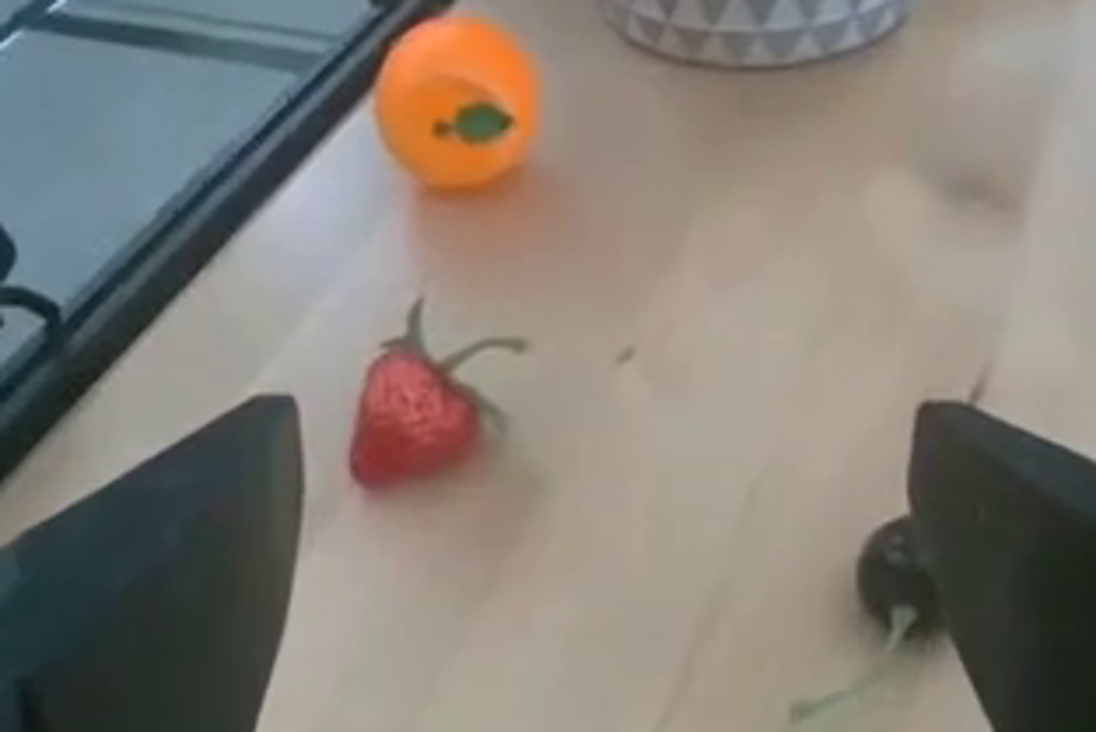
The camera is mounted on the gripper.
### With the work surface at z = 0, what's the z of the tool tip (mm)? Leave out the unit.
143

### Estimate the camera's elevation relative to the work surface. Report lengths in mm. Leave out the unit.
230

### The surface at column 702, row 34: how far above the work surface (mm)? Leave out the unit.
16

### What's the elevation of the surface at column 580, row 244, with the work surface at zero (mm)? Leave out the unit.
0

